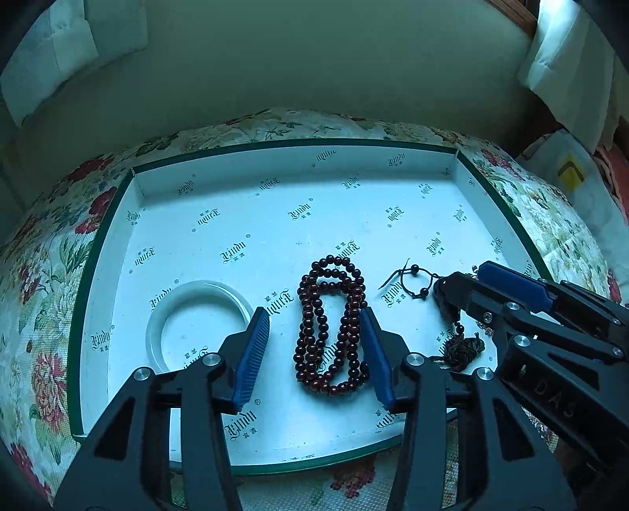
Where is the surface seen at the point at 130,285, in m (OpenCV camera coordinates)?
(-0.131, 0.023, 0.136)

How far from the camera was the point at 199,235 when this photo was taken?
16.6cm

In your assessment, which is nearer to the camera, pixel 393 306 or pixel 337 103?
pixel 393 306

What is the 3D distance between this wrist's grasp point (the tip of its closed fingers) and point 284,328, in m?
0.018

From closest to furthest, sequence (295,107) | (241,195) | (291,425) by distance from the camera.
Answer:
(291,425) < (241,195) < (295,107)

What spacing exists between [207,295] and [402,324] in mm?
119

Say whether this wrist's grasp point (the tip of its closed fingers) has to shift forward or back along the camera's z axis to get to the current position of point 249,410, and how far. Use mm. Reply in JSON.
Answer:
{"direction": "back", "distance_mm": 28}

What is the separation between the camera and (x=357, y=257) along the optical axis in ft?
0.539

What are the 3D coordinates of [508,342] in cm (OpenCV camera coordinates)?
(7.5, 3.4, 6.6)

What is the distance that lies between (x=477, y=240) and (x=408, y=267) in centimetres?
8.9

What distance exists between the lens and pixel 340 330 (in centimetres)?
12.4

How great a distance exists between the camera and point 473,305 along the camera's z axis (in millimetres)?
100

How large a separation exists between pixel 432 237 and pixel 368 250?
6.1 cm

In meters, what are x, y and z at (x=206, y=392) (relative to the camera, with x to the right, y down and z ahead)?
(-0.033, 0.043, 0.060)

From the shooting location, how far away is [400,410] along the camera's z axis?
2.49 inches

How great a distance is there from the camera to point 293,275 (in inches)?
6.00

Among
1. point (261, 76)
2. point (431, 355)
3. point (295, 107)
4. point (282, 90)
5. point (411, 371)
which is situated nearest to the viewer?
point (411, 371)

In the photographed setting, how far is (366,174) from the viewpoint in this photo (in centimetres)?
21.9

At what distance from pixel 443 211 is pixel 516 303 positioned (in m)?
0.141

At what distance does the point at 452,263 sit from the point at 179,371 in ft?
0.618

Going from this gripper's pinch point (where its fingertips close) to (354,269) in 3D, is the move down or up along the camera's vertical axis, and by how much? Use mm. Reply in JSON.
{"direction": "up", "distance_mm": 25}

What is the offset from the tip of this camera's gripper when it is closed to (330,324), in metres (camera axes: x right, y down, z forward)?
(0.010, 0.006, 0.005)

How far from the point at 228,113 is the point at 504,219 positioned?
0.406 meters

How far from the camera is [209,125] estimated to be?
30.8cm

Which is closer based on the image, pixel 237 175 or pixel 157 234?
pixel 157 234

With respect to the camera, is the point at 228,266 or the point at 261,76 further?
the point at 261,76

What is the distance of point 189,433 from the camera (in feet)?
0.144
